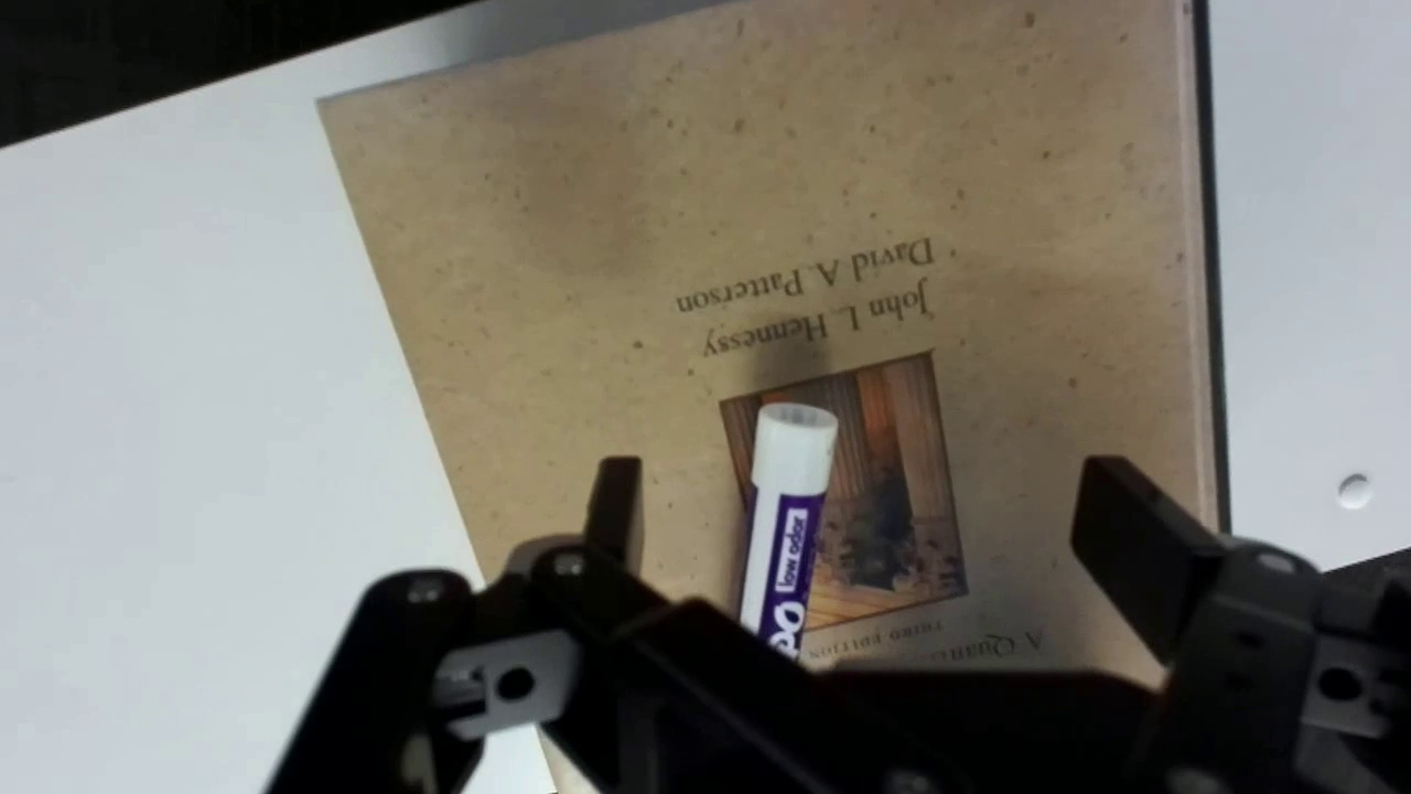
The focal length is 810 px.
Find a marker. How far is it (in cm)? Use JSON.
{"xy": [796, 428], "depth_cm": 17.9}
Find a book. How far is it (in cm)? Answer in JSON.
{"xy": [835, 205], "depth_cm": 18.3}
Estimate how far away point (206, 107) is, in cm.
25.5
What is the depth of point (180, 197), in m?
0.262
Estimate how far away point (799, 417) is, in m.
0.190
